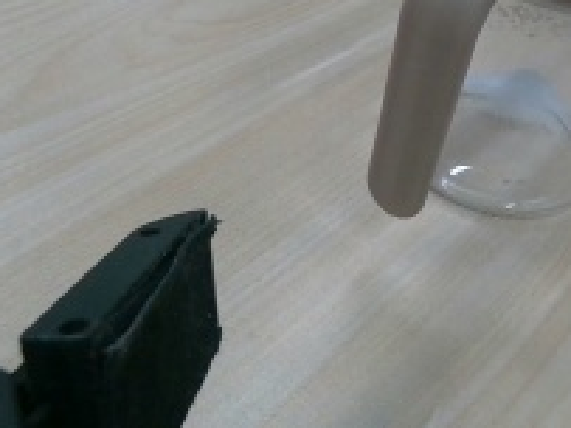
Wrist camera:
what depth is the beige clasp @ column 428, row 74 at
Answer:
Approx. 0.13 metres.
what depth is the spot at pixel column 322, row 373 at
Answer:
Approx. 0.16 metres.
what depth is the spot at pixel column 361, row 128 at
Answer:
Approx. 0.22 metres.
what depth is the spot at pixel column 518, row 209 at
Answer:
Approx. 0.18 metres.
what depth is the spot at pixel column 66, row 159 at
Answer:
Approx. 0.20 metres.
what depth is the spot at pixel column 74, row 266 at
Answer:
Approx. 0.18 metres.
